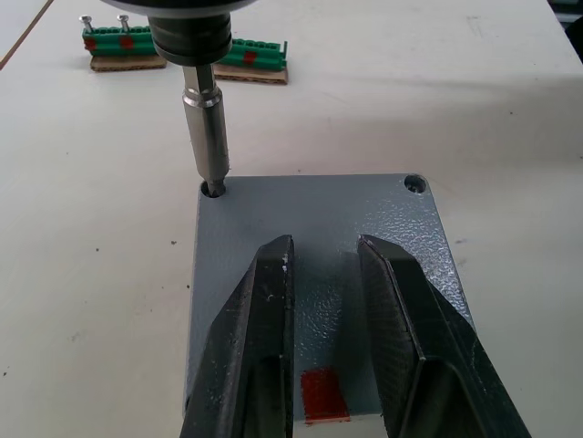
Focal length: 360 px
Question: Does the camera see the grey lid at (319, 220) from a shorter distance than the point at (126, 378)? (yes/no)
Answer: Yes.

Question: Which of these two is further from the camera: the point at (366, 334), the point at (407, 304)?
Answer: The point at (366, 334).

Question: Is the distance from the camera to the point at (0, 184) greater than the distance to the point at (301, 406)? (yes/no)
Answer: Yes.

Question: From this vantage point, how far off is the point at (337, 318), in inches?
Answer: 3.6 inches.

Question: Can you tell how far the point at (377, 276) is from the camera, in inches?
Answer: 3.2 inches.

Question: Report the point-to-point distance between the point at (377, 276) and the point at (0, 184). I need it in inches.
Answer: 7.2 inches.

